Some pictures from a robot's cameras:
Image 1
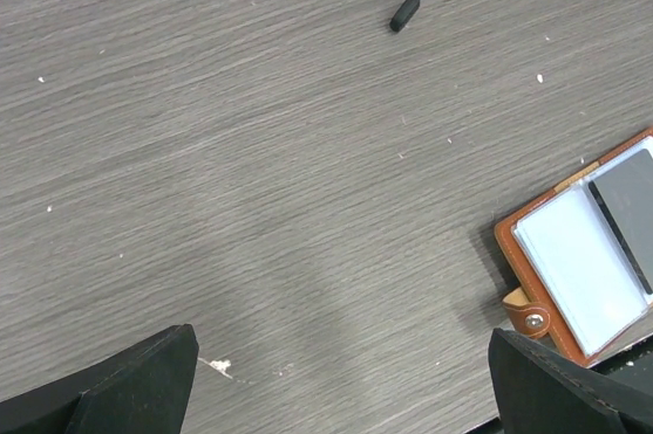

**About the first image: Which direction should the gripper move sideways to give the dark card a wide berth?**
left

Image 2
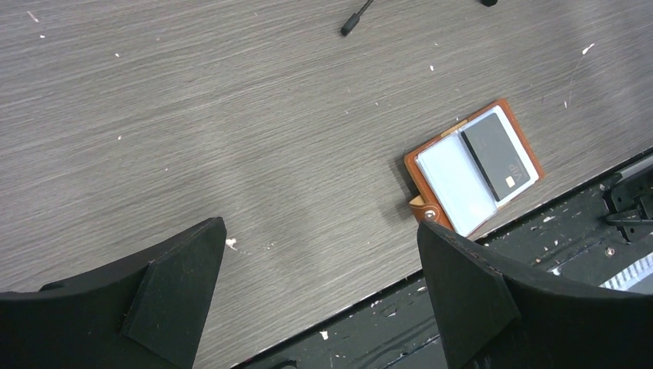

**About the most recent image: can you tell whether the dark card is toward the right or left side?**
right

